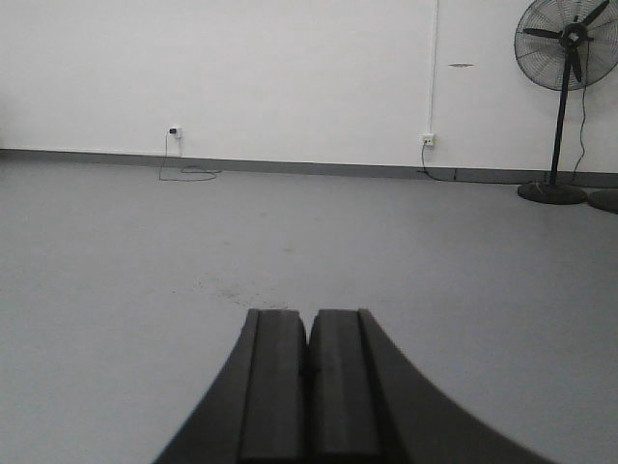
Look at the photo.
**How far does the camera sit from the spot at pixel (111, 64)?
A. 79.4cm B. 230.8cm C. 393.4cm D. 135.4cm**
C

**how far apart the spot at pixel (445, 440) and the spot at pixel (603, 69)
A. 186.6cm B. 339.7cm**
B

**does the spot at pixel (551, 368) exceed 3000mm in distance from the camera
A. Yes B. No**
B

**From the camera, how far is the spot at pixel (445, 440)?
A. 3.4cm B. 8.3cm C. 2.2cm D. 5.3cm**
B

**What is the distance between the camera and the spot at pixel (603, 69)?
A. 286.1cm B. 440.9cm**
A

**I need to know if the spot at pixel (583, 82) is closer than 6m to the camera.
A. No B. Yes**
B

